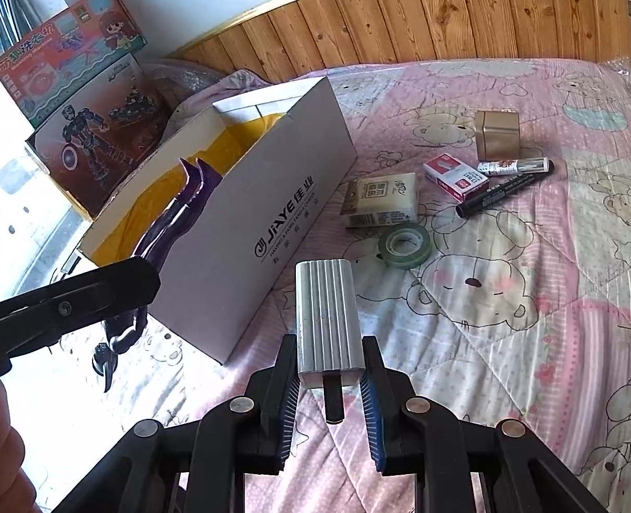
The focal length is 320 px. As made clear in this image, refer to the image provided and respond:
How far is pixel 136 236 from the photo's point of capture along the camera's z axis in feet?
1.30

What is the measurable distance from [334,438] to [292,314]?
0.397ft

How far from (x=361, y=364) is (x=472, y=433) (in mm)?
41

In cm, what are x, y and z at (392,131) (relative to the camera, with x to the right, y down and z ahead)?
(10.8, -17.9, 42.2)

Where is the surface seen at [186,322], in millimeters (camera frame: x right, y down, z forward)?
(-104, 53, 239)

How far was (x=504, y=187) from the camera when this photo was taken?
269mm

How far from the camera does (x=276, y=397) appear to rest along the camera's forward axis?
0.08 metres

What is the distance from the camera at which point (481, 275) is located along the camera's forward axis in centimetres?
23.7

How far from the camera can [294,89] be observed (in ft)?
1.17

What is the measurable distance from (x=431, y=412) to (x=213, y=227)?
212 millimetres

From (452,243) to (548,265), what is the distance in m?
0.09

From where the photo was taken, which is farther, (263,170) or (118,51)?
(118,51)

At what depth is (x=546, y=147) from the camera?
0.29 meters

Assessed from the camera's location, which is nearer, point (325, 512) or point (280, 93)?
point (325, 512)

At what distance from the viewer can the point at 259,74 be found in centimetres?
78.7

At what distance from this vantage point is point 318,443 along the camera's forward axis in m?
0.20
